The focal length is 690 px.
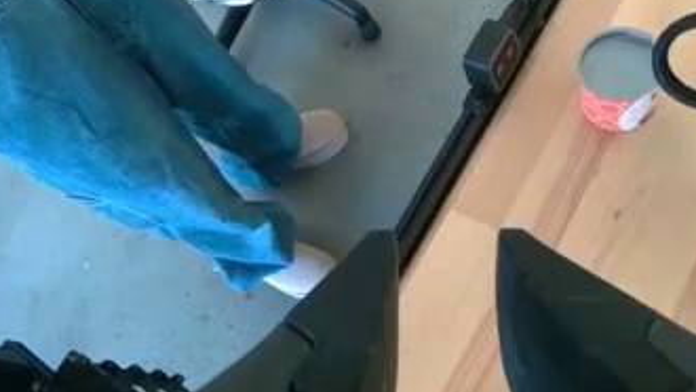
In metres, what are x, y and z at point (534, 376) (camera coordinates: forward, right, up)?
(0.089, 0.024, -0.023)

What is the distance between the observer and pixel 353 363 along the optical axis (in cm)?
6.4

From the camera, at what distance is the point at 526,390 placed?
9.3cm

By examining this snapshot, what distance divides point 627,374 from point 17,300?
1.796 metres

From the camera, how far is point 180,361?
1473mm

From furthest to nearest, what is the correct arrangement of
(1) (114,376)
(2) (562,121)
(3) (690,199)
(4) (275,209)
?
(4) (275,209) → (1) (114,376) → (2) (562,121) → (3) (690,199)

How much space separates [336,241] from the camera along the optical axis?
4.826 feet

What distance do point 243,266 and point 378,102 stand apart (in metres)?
0.493

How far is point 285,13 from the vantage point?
1.721m

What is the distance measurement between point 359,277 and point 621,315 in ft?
0.101

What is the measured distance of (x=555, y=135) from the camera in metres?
0.560

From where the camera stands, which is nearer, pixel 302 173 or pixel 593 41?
pixel 593 41

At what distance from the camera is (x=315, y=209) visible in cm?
151.2

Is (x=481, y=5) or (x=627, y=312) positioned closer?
(x=627, y=312)

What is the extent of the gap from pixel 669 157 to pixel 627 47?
0.094 m

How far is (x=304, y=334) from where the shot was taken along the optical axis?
70mm

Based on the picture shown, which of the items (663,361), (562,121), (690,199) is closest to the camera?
(663,361)

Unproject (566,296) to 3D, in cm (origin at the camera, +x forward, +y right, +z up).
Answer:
(7.9, 2.5, -1.2)

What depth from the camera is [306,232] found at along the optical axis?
150.0 centimetres

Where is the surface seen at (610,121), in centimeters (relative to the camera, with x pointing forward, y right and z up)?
(52.7, 20.8, 5.9)

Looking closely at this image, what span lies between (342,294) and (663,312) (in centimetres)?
47.6

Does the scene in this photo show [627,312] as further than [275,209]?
No

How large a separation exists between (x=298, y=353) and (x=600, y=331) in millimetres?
31
